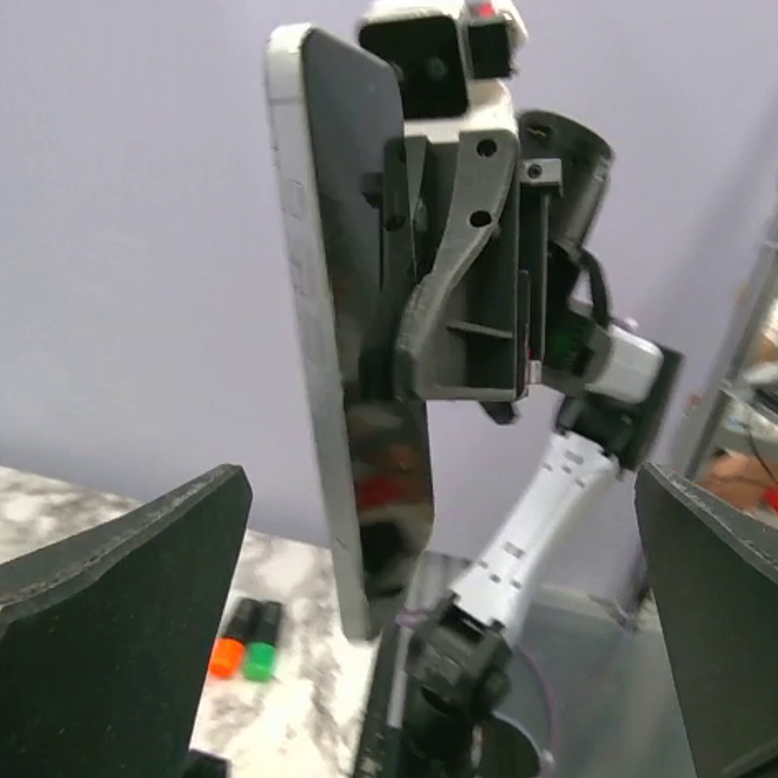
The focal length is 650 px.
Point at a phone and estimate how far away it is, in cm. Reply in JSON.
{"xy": [336, 109], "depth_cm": 13.9}
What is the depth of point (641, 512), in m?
0.145
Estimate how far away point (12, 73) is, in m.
0.689
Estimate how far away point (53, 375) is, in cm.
79.8
